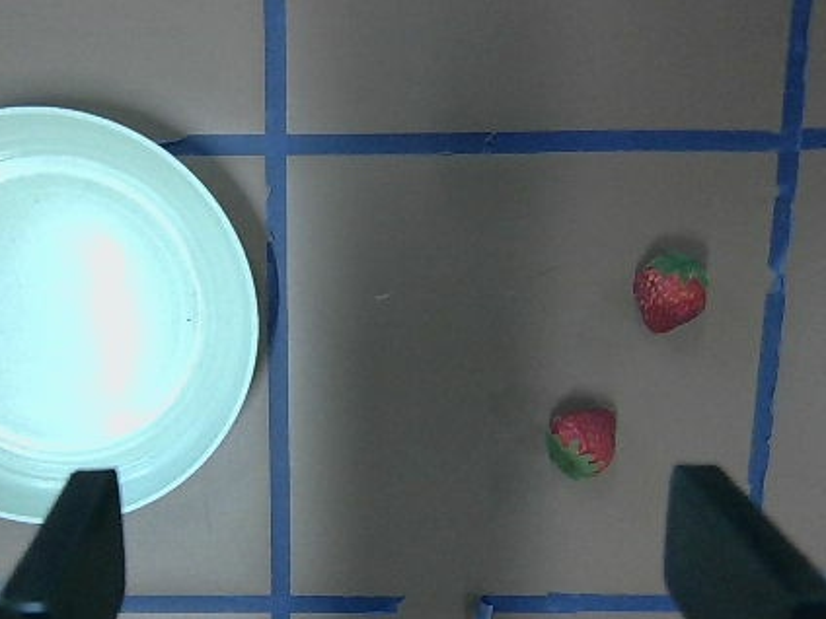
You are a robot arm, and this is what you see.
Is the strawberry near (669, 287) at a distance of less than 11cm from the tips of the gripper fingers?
no
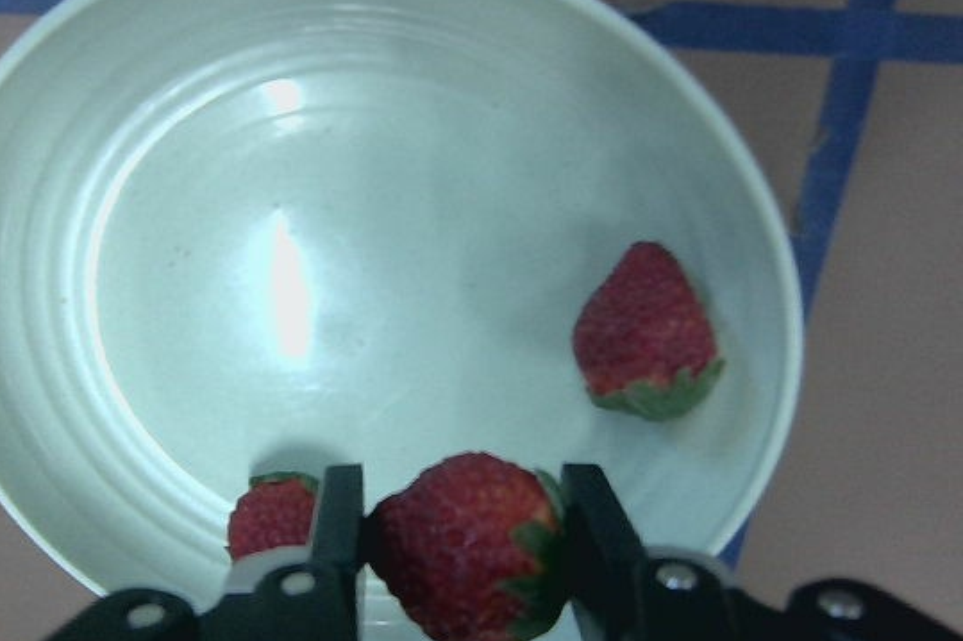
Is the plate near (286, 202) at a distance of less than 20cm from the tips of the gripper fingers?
yes
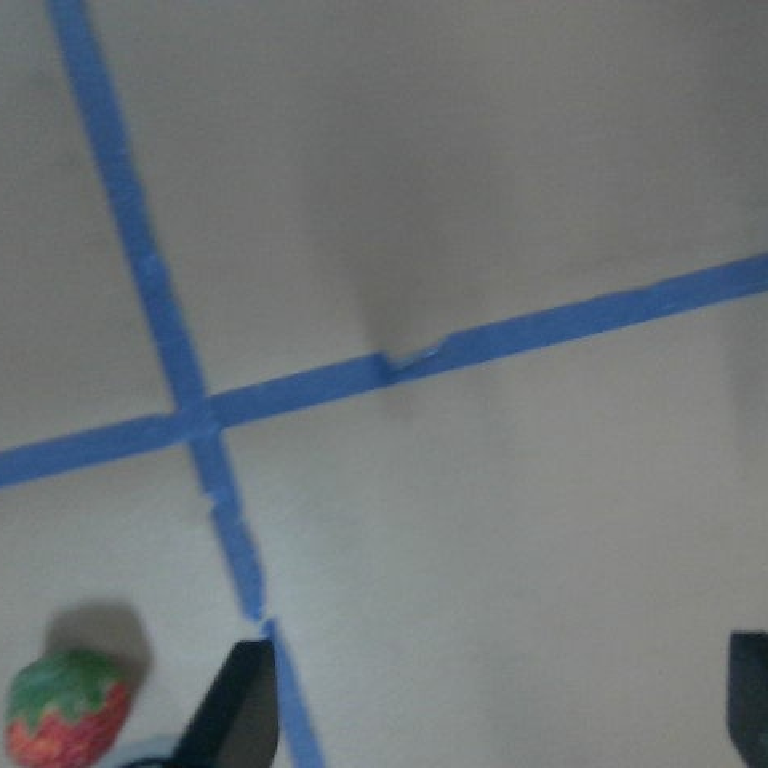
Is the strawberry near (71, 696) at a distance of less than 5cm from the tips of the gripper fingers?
no
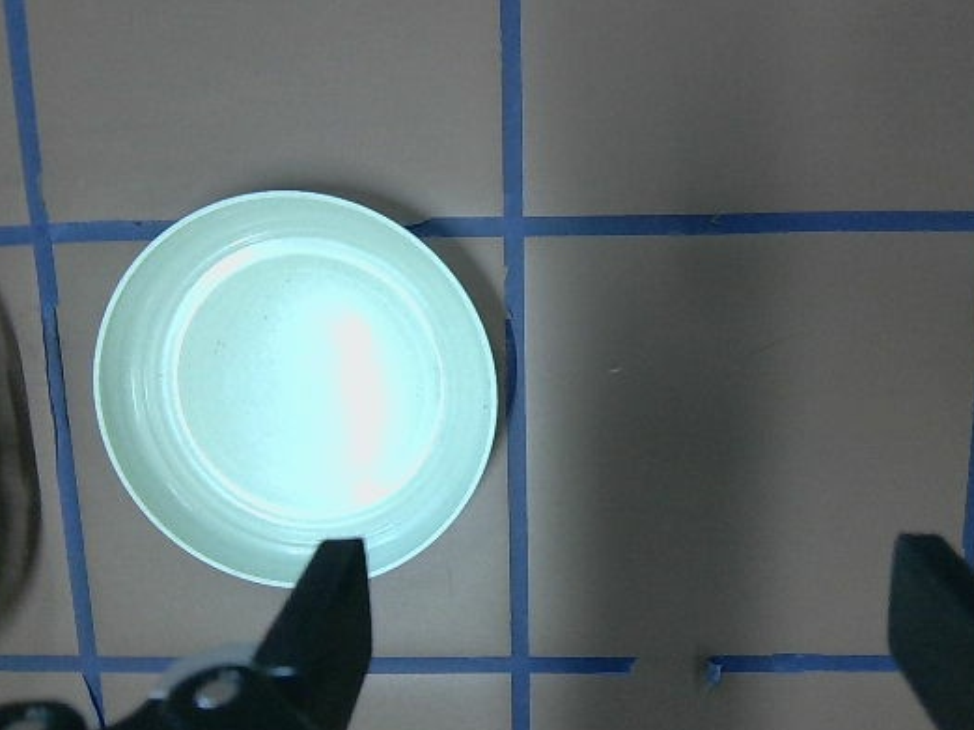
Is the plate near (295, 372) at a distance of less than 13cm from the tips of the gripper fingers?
no
